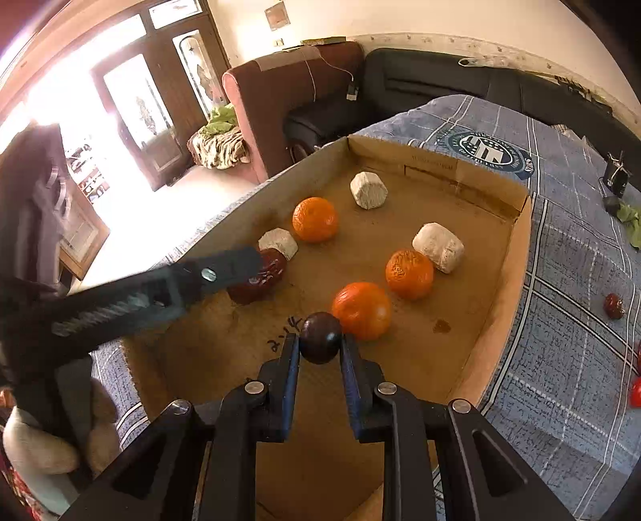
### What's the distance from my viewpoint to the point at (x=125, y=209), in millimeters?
Roughly 2260 millimeters from the viewpoint.

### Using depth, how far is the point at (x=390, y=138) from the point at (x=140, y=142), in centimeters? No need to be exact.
I get 304 centimeters.

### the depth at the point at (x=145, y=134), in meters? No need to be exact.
Roughly 1.97 meters from the viewpoint.

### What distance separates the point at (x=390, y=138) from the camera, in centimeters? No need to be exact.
Depth: 28 centimeters.

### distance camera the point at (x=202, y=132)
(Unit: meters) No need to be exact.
I'd say 1.79 meters.

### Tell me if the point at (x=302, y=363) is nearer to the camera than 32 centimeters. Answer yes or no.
yes

